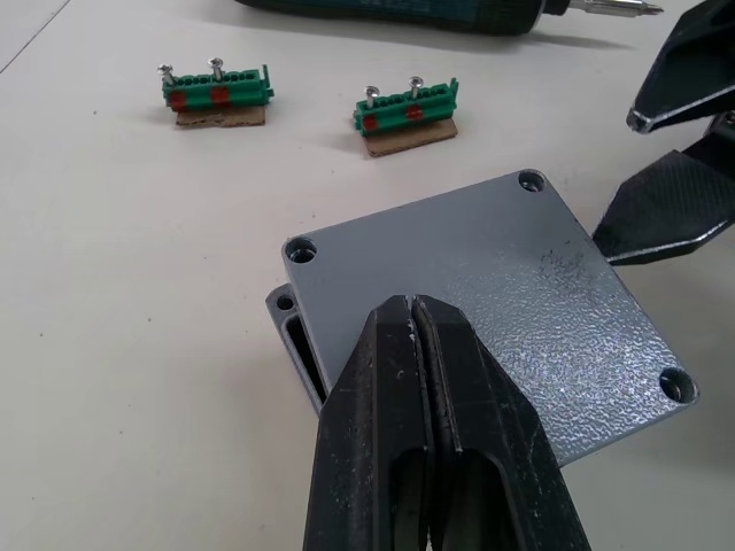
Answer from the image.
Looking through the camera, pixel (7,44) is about 224 mm away.
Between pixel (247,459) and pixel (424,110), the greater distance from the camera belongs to pixel (424,110).
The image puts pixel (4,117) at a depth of 199 mm.
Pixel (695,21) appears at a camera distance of 118 mm.
